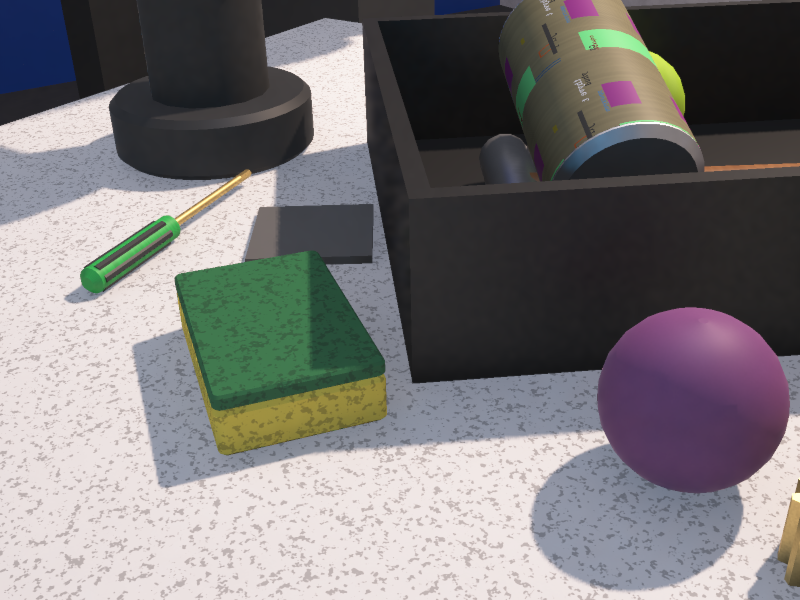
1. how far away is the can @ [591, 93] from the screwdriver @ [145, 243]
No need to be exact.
Around 21 centimeters, point to point.
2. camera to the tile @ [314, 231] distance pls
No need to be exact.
Maybe 46 centimeters.
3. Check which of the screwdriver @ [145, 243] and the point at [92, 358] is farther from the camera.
Farther: the screwdriver @ [145, 243]
